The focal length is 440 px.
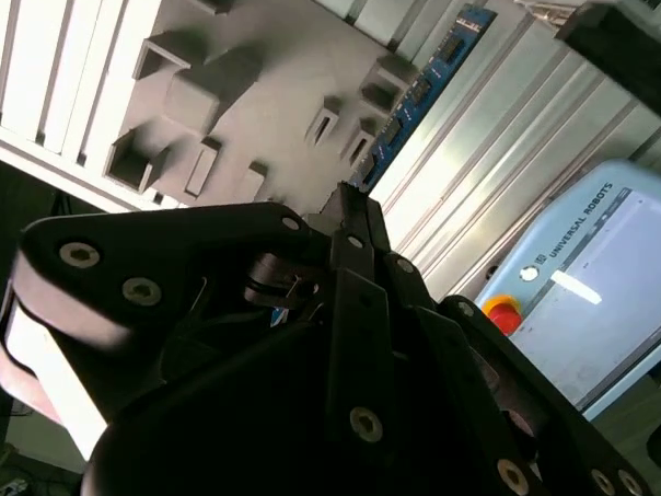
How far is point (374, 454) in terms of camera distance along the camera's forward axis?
0.207ft

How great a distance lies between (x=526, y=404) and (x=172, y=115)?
0.725 feet

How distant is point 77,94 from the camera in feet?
1.24

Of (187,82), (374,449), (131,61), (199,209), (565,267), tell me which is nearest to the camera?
(374,449)

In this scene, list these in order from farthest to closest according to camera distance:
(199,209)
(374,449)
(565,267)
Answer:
(565,267) → (199,209) → (374,449)

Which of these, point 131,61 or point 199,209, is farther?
point 131,61

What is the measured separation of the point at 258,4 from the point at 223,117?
3.74 inches

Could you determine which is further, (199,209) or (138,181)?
(138,181)

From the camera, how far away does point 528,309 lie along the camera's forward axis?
0.44 m

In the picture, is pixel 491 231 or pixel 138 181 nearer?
pixel 138 181

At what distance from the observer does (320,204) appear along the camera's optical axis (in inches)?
16.57

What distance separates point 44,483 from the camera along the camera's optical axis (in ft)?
7.35

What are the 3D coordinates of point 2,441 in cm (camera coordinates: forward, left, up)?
(192.4, 148.7, -87.9)

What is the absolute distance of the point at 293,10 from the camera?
0.33 m

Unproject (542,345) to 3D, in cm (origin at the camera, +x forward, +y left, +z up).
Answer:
(47.1, -22.9, -10.5)

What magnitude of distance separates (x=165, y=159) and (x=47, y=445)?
212.2 cm

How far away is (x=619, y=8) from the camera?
19.2cm

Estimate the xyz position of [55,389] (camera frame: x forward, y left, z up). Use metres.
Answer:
(0.073, 0.047, -0.024)

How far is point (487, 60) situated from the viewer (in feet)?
1.15

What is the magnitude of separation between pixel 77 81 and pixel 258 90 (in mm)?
163

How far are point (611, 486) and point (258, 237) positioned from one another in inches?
3.49

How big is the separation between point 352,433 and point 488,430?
27 millimetres

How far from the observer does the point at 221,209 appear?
0.342 feet
